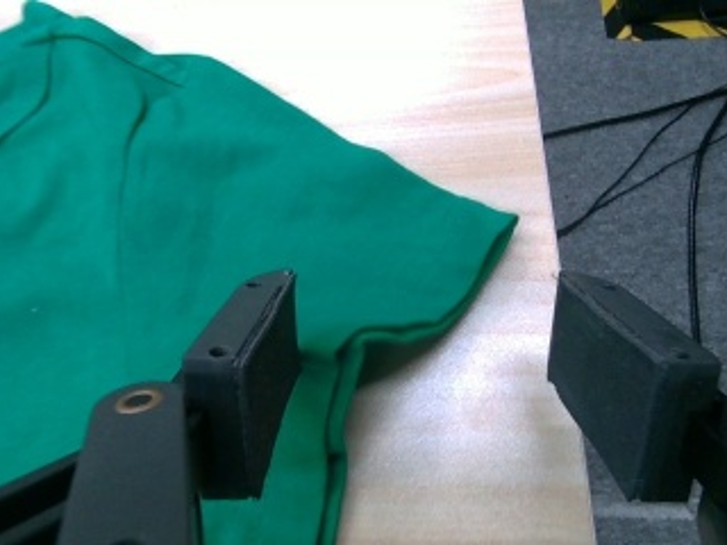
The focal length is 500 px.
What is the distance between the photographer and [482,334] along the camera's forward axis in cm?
13.1

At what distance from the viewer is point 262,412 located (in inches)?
3.06

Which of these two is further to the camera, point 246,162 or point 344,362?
point 246,162

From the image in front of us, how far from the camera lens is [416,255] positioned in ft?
0.463

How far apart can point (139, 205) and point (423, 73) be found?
105mm

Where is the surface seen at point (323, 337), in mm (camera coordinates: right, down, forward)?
(-10, 17, 131)

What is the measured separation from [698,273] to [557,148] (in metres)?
0.327

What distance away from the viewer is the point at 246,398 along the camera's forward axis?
71 mm

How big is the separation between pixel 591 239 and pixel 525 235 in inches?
30.78

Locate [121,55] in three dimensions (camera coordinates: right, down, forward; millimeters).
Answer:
(-91, -82, 188)

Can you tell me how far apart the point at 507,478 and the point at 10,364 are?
0.141 m

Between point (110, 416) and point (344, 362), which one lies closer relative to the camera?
point (110, 416)

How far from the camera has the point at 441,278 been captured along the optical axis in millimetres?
137

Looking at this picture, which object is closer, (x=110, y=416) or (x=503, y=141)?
(x=110, y=416)

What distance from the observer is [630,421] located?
72 mm

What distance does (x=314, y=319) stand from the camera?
0.137m

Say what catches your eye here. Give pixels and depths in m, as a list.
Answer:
- sleeve hem (464, 282): 0.136 m

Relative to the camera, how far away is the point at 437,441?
12.2 centimetres
